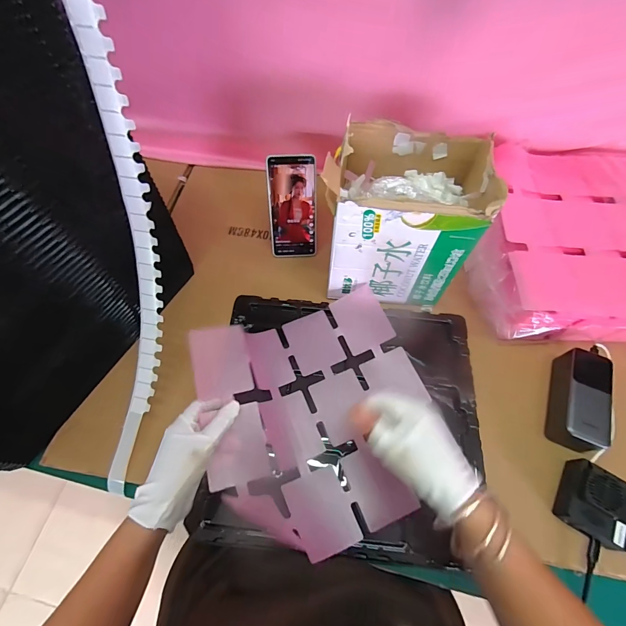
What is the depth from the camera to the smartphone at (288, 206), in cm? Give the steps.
Opposite edges: (291, 154), (290, 257)
Real span across the view ≈ 16.9 cm
Span in the image = √((291 - 290)² + (257 - 154)²) = 103 px
Focal length ≈ 340 px
Distance = focal length × real span / span in the image = 340 × 16.9 / 103 = 55.8 cm
